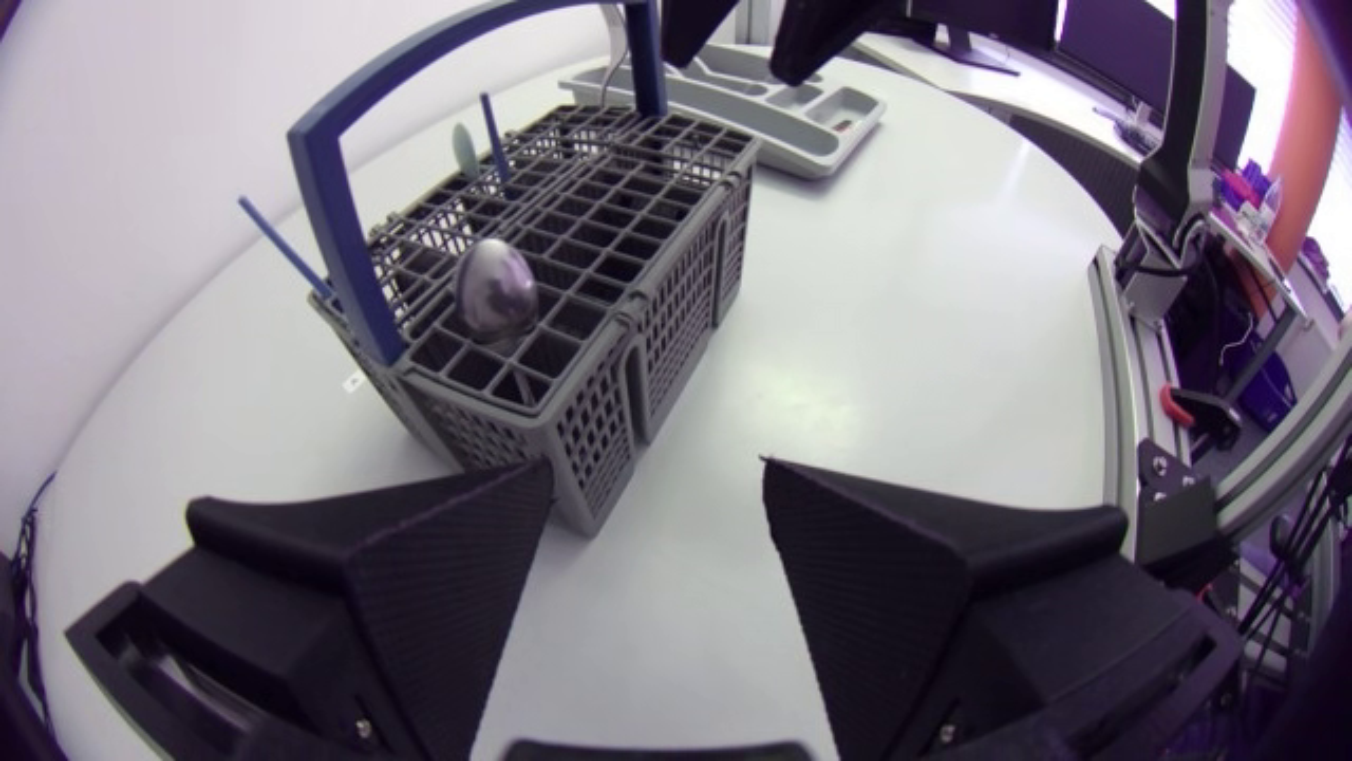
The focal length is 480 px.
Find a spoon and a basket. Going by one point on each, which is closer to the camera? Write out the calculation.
Spoon: pixel (497, 286), depth ~ 14.9 cm
Basket: pixel (571, 275), depth ~ 18.1 cm
Depths: 14.9 < 18.1
Answer: spoon
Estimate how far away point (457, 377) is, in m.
0.153
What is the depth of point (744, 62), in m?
0.640
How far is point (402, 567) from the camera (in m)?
0.048
